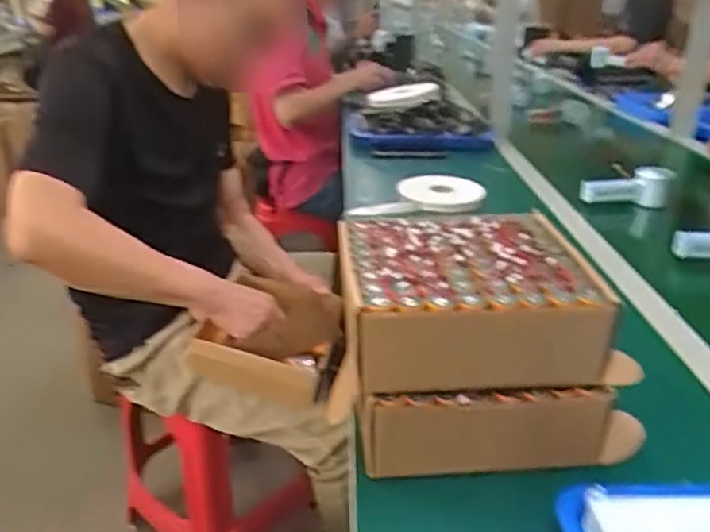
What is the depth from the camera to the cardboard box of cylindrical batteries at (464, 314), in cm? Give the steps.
Edge pixels: (345, 310), (619, 298)
Physical size parallel to the image plane ≈ 23.1 cm
Apparent size = √((619 − 345)² + (310 − 298)²) = 274 px
Focal length ≈ 620 px
Distance from the camera = focal length × physical size / apparent size = 620 × 23.1 / 274 = 52.3 cm
